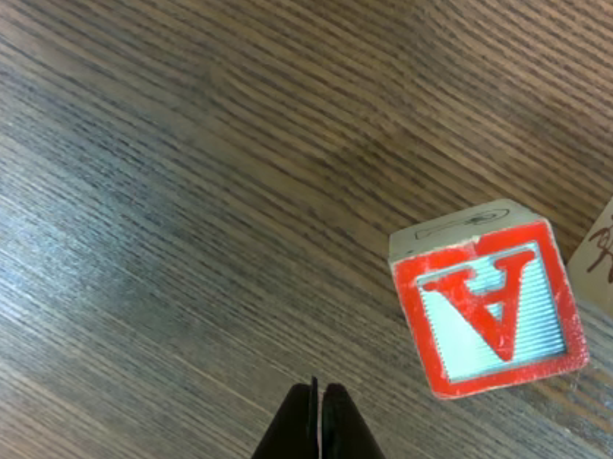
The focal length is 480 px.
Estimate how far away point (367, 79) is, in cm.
11.1
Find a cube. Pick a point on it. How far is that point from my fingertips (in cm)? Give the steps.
Where the fingertips would meet: pixel (317, 406), depth: about 9.5 cm
Cube: pixel (474, 260), depth: about 8.6 cm
Ahead = object depth - fingertip depth = 8.6 - 9.5 = -0.9 cm
Right of the fingertips: about 2.8 cm
Down from the fingertips: about -3.0 cm
Distance = sqrt(ahead^2 + right^2 + down^2) = sqrt((-0.9)^2 + 2.8^2 + (-3.0)^2) = 4.2 cm
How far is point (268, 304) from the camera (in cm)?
12.6
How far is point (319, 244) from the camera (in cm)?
12.1
